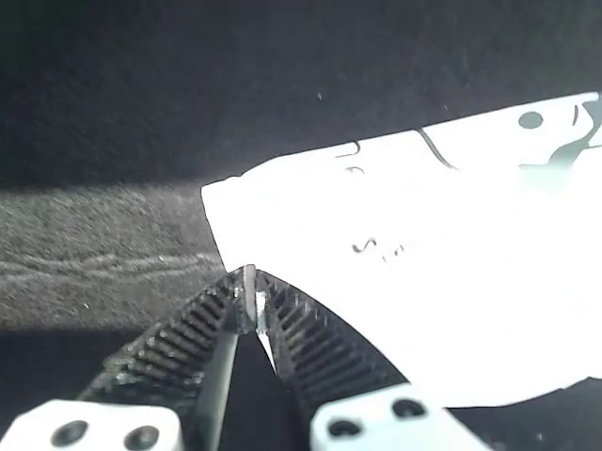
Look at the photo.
range to the point at (x=111, y=311) = 0.204 m
real distance the point at (x=111, y=311) to the point at (x=594, y=92) = 0.234 m
distance camera to the point at (x=221, y=139) = 0.181 m
the point at (x=594, y=92) z distance from camera = 0.178 m
camera depth of the point at (x=67, y=329) = 0.206 m
the point at (x=39, y=225) depth from viewpoint = 0.189 m
